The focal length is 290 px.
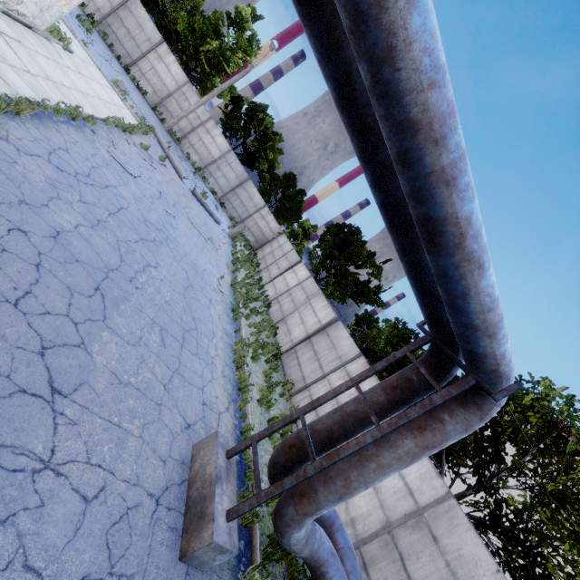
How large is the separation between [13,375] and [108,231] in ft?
15.0

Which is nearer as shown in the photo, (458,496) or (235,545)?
(235,545)

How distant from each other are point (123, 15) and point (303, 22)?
92.1ft

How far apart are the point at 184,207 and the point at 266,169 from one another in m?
22.5

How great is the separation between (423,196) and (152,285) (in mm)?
6913

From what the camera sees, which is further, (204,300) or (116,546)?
(204,300)

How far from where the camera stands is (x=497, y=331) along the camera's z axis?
3.46m

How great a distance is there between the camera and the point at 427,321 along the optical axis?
4.67m

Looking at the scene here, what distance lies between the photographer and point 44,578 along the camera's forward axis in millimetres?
2713

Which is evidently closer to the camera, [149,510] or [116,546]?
[116,546]

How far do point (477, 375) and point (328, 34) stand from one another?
4.40 m

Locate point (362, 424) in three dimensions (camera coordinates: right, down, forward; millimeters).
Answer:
(1267, 2367, 5102)

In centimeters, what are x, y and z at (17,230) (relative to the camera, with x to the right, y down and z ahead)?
(-439, -96, 468)

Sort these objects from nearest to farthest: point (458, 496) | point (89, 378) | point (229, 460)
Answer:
point (89, 378), point (229, 460), point (458, 496)

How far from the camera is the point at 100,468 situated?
373 centimetres

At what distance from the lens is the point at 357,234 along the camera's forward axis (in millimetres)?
23500

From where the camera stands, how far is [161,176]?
14492 mm

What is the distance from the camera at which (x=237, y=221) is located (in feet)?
95.5

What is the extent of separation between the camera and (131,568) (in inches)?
135

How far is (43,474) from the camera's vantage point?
316cm

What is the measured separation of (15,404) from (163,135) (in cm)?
2238

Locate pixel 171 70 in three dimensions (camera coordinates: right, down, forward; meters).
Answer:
(-9.37, -17.42, 22.98)

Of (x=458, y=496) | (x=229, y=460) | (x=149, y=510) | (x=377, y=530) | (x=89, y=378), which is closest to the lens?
(x=149, y=510)
